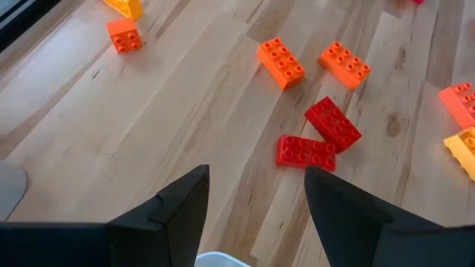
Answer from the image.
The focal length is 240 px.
Would a line sliding down from the top of the photo reach the small orange block located at <276, 58> before the red block located at <327, 119>?
1) no
2) yes
2
Scanning the gripper right-to-left across the camera view, does it line up with the red block located at <327, 119> before or after crossing where it is now?
1) before
2) after
1
